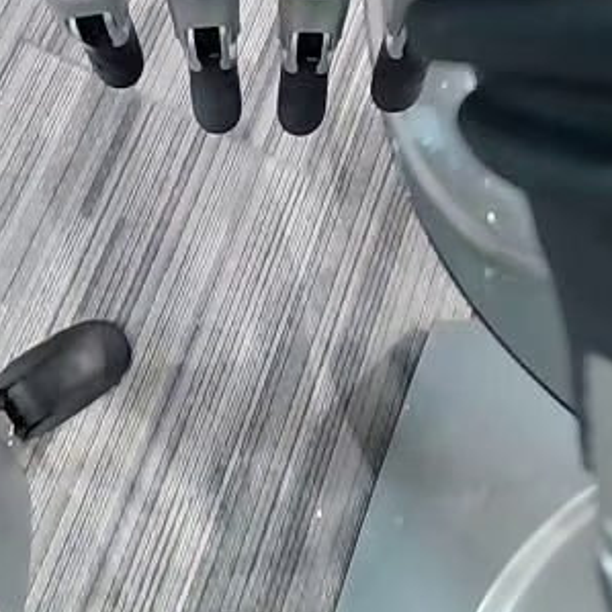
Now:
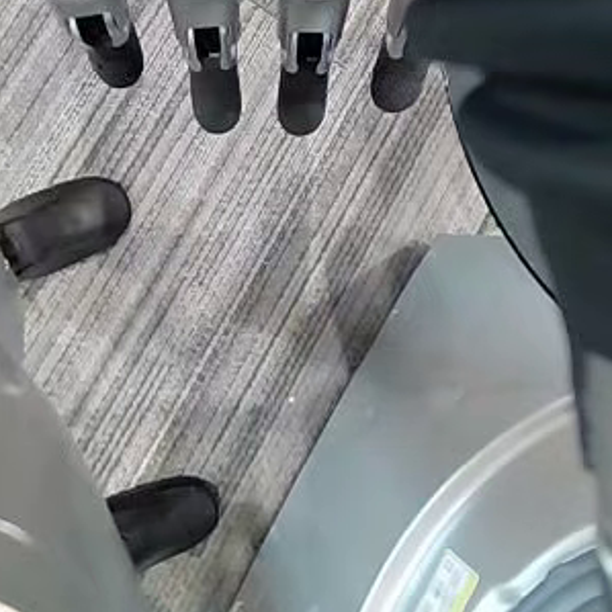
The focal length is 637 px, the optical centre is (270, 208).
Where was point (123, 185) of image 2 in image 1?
[119, 323]
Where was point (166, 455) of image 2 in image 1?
[200, 595]
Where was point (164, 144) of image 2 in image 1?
[154, 276]
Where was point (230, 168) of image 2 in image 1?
[220, 289]
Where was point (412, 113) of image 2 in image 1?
[386, 205]
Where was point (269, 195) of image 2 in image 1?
[262, 308]
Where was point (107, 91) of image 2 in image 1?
[92, 236]
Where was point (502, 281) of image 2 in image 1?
[502, 363]
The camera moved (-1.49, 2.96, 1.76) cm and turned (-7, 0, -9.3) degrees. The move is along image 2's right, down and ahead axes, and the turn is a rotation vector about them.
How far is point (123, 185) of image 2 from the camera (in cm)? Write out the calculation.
Match in image 1: (119, 323)
Lens distortion: small
Without the rotation = (119, 323) rotated by (7, 0, 9.3) degrees = (111, 219)
Parallax in y = 219 - 185 = 34 px
Pixels from centre = 219 - 208 = 11 px
Depth = (focal length * move down - pixels from centre * move ahead) / parallax = (637 * 2.96 - 11 * 1.76) / 34 = (1885.52 - 19.36) / 34 = 1866.16 / 34 = 54.9 cm
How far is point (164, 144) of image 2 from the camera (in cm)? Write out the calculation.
Match in image 1: (154, 276)
Lens distortion: small
Without the rotation = (154, 276) rotated by (7, 0, 9.3) degrees = (151, 179)
Parallax in y = 179 - 144 = 35 px
Pixels from centre = 179 - 208 = -29 px
Depth = (focal length * move down - pixels from centre * move ahead) / parallax = (637 * 2.96 - (-29) * 1.76) / 35 = (1885.52 - (-51.04)) / 35 = 1936.56 / 35 = 55.3 cm
